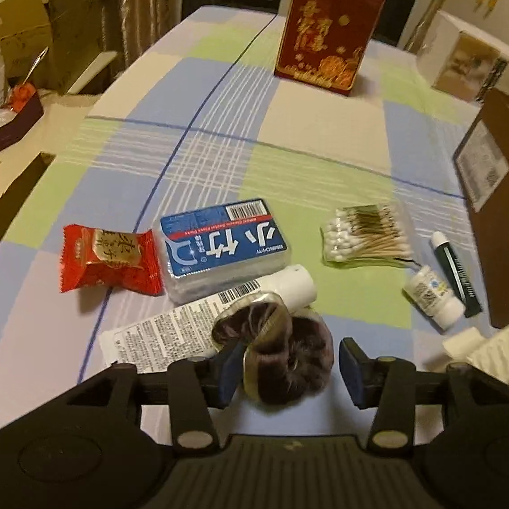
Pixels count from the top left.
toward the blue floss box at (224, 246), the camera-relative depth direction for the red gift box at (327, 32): closer
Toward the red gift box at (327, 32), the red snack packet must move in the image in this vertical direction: up.
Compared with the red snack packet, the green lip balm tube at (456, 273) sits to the right in the photo.
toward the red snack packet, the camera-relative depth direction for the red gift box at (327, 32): closer
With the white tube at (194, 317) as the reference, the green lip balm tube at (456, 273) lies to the right in the picture.
